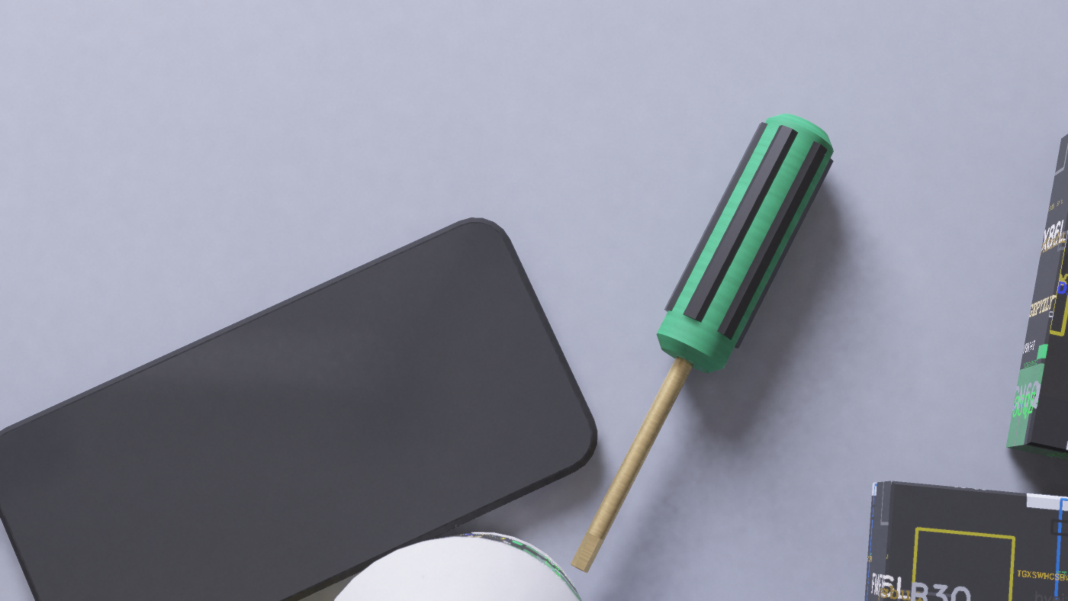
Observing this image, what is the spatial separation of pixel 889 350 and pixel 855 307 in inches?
0.60

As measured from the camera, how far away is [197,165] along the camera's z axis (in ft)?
1.635

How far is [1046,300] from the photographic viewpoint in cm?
47.5

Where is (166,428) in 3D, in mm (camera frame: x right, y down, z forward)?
(-102, 35, 481)

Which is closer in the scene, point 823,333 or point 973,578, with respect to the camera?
point 973,578

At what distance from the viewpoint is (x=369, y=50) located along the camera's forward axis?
50.2cm

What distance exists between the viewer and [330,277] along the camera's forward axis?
1.620 ft

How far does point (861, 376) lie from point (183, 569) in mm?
196

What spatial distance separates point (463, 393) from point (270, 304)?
62 millimetres

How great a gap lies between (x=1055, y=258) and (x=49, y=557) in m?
0.287

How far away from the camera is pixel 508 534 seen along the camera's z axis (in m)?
0.485

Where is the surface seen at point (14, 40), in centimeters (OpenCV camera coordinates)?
(-15.1, -7.5, 50.3)

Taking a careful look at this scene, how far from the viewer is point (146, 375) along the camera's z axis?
483 mm

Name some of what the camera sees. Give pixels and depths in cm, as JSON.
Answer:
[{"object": "screwdriver", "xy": [725, 280], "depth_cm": 47.1}]

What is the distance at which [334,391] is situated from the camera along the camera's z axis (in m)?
0.482

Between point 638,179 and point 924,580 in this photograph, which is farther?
point 638,179

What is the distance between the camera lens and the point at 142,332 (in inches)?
19.38
